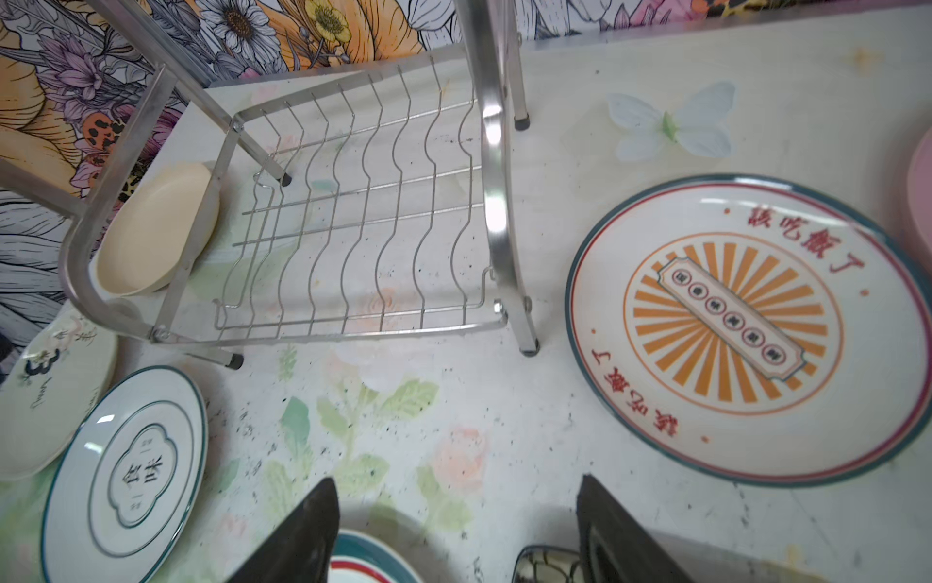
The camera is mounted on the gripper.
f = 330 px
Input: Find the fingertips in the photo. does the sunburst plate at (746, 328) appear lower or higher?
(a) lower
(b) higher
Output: (b)
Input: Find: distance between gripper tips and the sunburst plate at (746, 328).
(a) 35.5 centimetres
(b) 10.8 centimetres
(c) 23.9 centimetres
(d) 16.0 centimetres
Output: (c)
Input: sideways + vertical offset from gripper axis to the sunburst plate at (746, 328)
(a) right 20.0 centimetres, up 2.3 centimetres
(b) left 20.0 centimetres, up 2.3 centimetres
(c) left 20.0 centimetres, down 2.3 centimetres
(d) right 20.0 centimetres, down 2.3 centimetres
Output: (d)
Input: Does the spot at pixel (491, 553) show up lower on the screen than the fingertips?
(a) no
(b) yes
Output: (b)
